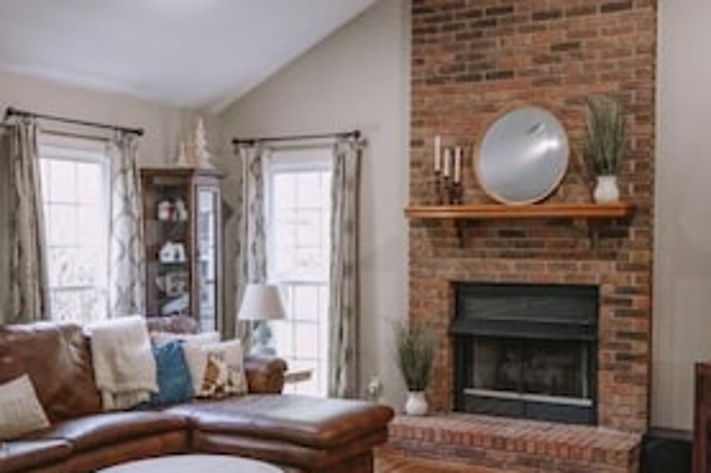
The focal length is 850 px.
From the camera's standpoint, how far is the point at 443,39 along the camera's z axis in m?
6.07

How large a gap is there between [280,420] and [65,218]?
258 cm

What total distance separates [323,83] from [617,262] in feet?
8.68

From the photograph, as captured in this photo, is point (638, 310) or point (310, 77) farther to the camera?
point (310, 77)

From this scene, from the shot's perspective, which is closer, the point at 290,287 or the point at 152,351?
the point at 152,351

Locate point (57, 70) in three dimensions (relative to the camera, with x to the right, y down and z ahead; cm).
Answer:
(-201, -112, 580)

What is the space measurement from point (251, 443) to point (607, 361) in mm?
2390

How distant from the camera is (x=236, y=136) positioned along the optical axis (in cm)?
704

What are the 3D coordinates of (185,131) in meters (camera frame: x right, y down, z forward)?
(-1.39, -0.85, 6.97)

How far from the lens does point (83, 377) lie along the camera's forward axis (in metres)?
4.76

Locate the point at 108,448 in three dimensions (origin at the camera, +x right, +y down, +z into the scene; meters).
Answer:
(-1.24, 1.07, 4.22)

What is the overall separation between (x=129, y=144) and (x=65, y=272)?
3.41 ft

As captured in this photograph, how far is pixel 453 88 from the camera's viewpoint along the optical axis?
6.02m

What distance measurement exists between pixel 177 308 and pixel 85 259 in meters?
0.77

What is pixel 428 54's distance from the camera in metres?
6.13

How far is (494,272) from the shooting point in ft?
19.1

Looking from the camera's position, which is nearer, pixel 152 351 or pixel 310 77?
pixel 152 351

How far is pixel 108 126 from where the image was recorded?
6.23m

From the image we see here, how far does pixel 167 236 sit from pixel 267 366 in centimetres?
158

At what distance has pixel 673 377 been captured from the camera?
5.31 meters

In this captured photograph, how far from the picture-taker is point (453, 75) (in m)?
6.03
